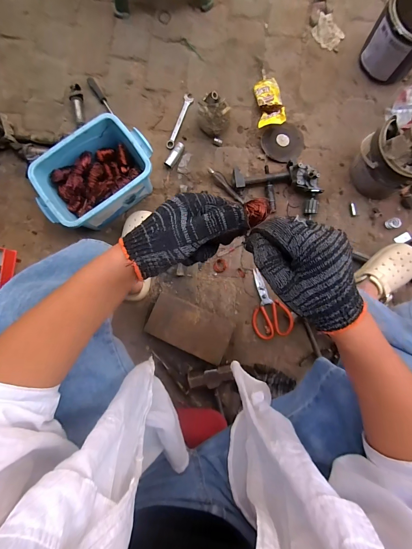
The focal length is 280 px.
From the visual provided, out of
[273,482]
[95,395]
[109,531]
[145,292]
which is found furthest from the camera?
[145,292]

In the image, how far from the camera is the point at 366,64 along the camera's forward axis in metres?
0.764

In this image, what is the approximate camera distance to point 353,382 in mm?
298

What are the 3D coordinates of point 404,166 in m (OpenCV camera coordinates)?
(0.461, -0.251, 0.640)

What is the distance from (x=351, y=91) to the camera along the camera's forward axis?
31.19 inches

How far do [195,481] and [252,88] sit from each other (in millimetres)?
951

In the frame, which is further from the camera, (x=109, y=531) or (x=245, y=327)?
(x=245, y=327)

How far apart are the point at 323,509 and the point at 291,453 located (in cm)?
7.5

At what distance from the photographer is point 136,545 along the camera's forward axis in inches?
8.60

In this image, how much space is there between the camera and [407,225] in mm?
759

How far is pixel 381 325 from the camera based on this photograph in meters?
0.451

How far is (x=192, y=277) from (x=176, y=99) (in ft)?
1.736

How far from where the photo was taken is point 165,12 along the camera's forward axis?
0.820 meters

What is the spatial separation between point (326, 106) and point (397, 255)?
47.3 cm

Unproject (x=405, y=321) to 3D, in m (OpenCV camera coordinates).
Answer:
(0.358, 0.083, 0.493)

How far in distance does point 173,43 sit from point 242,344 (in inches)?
35.77

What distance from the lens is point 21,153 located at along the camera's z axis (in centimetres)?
77.8

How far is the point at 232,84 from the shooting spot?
2.658ft

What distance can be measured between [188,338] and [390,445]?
50.5cm

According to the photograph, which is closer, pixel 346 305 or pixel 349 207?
pixel 346 305

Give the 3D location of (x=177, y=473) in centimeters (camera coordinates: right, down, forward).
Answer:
(-4.5, 31.2, 43.2)

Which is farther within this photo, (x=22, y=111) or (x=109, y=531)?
(x=22, y=111)

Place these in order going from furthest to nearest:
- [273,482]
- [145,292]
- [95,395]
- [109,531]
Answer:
[145,292], [95,395], [273,482], [109,531]
